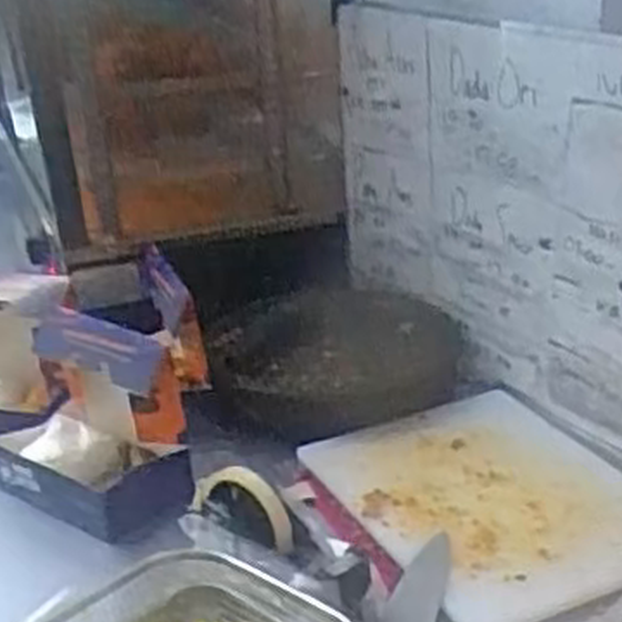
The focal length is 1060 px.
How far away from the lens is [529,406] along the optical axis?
1.15 metres

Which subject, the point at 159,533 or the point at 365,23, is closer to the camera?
the point at 159,533

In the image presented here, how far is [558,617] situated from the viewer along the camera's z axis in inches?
31.56

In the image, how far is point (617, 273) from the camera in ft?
3.33

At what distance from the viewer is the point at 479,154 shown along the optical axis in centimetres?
114.9

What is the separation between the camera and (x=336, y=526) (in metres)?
0.95

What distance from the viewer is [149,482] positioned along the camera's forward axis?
986 millimetres

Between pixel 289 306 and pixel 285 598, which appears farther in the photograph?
pixel 289 306

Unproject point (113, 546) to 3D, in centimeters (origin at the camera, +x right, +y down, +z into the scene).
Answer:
(-17.8, 21.3, 95.3)

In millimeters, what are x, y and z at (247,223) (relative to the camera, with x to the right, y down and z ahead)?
(-82, -112, 1447)

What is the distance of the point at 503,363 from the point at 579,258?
7.27 inches

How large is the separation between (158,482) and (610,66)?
1.840 ft

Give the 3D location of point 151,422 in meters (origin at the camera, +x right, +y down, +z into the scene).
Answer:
(-0.151, 0.106, 1.012)

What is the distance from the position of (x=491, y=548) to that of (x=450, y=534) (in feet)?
0.14

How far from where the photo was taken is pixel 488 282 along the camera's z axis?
1200 millimetres

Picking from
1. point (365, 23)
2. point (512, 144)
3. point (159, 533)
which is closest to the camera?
point (159, 533)

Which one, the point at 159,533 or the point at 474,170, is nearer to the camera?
the point at 159,533

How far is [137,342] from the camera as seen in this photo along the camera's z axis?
1020 millimetres

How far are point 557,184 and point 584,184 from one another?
32mm

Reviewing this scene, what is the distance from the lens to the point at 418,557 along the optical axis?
0.90 meters

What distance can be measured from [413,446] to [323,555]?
28.1 cm

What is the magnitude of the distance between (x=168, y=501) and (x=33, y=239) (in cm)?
85.4

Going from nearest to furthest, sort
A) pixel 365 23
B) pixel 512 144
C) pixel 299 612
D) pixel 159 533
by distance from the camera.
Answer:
pixel 299 612 → pixel 159 533 → pixel 512 144 → pixel 365 23
